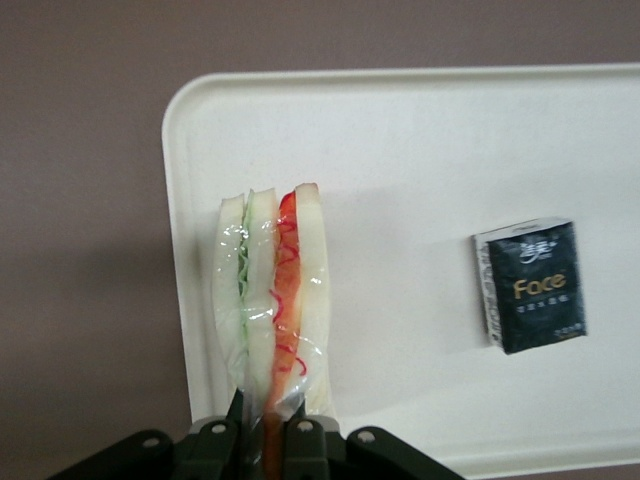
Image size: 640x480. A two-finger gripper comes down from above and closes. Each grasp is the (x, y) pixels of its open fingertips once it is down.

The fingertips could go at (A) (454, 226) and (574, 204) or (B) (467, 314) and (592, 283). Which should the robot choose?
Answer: B

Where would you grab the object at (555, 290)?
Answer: [[469, 297], [584, 270]]

